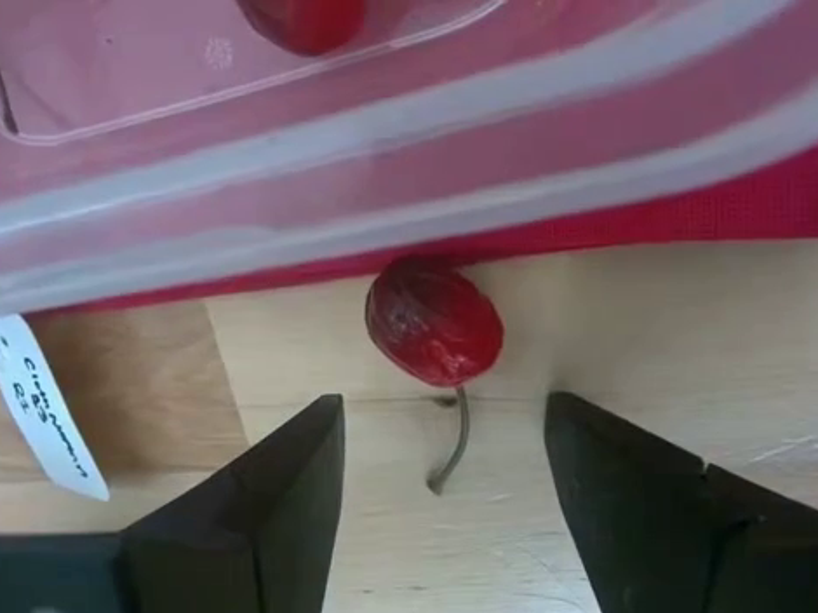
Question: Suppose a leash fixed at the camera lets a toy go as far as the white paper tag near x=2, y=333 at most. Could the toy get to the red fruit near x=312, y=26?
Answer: yes

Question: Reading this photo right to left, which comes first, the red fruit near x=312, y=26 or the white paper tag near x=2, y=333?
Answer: the red fruit

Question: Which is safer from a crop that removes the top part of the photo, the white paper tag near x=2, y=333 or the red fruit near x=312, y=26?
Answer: the white paper tag

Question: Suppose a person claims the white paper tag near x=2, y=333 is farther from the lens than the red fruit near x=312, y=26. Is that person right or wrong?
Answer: right

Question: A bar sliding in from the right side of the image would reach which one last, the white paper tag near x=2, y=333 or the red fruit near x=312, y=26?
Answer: the white paper tag

